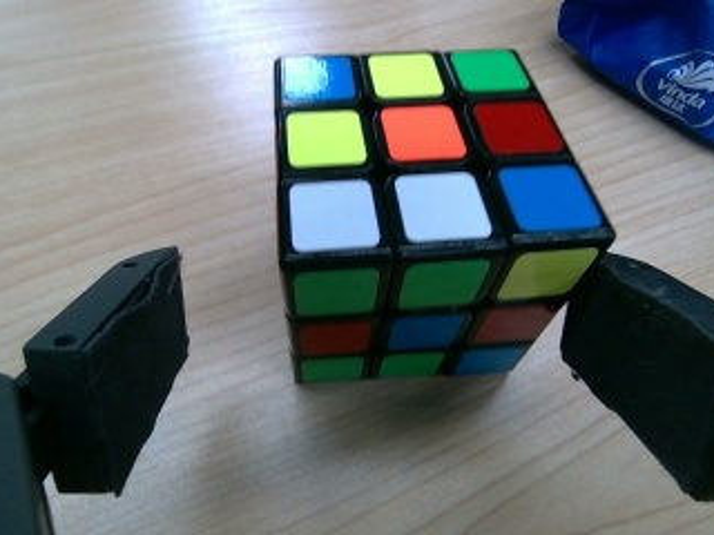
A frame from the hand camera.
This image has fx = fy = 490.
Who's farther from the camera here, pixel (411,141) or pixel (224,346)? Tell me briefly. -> Seen from the camera, of pixel (411,141) and pixel (224,346) the further one is pixel (224,346).
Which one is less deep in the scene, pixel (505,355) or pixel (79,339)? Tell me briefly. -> Depth-wise, of pixel (505,355) and pixel (79,339), the nearer is pixel (79,339).
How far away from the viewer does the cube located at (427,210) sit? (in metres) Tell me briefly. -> From where the picture was taken, the cube located at (427,210) is about 0.075 metres away.
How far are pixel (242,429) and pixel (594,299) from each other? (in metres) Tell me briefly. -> The Euclidean distance from pixel (242,429) to pixel (594,299) measures 0.083 metres.
